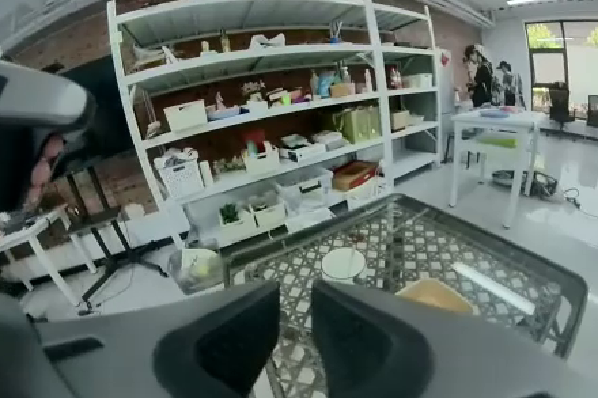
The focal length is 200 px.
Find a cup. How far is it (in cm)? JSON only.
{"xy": [343, 264], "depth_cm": 33.9}
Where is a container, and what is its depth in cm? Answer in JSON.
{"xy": [435, 296], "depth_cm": 28.3}
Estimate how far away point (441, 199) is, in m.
1.726
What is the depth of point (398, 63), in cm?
243.3
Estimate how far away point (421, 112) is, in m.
2.405
